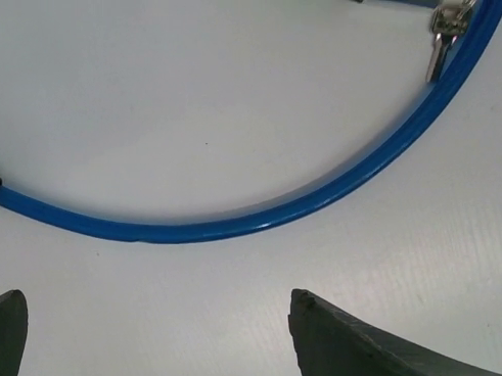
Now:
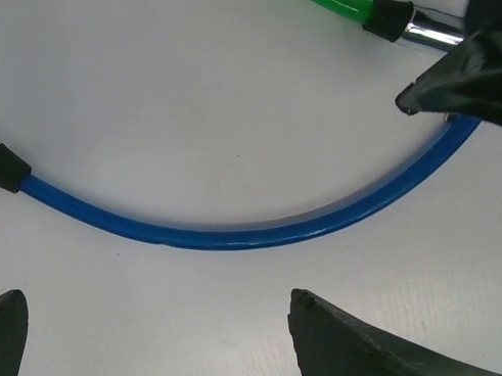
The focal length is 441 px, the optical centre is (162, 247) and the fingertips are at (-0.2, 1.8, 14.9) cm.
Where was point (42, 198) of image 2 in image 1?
[15, 208]
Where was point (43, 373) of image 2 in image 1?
[38, 372]
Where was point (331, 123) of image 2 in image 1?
[304, 99]
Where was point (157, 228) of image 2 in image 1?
[133, 226]
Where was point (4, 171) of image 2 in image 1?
out of view
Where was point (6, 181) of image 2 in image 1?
out of view
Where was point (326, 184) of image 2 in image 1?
[304, 163]
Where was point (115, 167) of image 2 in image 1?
[83, 169]
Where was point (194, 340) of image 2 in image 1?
[183, 332]
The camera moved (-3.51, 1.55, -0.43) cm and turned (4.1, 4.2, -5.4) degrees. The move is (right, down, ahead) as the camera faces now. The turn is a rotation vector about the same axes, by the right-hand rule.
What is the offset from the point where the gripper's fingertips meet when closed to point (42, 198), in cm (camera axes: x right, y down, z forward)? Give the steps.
Match in image 1: (15, 208)
Lens distortion: small
With the camera's turn undone = (15, 208) rotated by (-4.1, -4.2, 5.4) degrees = (-18, 223)
Disparity in x = -18 - 42 = -60 px
Pixels from centre = -18 - 162 = -180 px
Depth = (focal length · move right - pixels from centre · move ahead) / disparity = (441 · (-3.51) - (-180) · (-0.43)) / (-60) = (-1547.91 - 77.4) / (-60) = -1625.31 / (-60) = 27.1 cm
Right of the camera = (x - centre x) · depth / focal length = (42 - 162) · 27.1 / 441 = -7.4 cm
Down from the camera = (y - centre y) · depth / focal length = (198 - 247) · 27.1 / 441 = -3.0 cm
From the fingertips = (right, down, depth) - fingertips = (-7.4, -3.0, 27.1) - (-0.2, 1.8, 14.9) = (-7.2, -4.8, 12.2) cm
Would closing now pinch that exact spot? no
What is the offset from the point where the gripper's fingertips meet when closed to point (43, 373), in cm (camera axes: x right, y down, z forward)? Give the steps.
Match in image 1: (38, 372)
Lens distortion: small
With the camera's turn undone = (38, 372) rotated by (-4.1, -4.2, 5.4) degrees = (-14, 396)
Disparity in x = -14 - 43 = -57 px
Pixels from centre = -14 - 162 = -176 px
Depth = (focal length · move right - pixels from centre · move ahead) / disparity = (441 · (-3.51) - (-176) · (-0.43)) / (-57) = (-1547.91 - 75.68) / (-57) = -1623.59 / (-57) = 28.5 cm
Right of the camera = (x - centre x) · depth / focal length = (43 - 162) · 28.5 / 441 = -7.7 cm
Down from the camera = (y - centre y) · depth / focal length = (373 - 247) · 28.5 / 441 = 8.1 cm
From the fingertips = (right, down, depth) - fingertips = (-7.7, 8.1, 28.5) - (-0.2, 1.8, 14.9) = (-7.5, 6.3, 13.6) cm
Would closing now pinch that exact spot? no
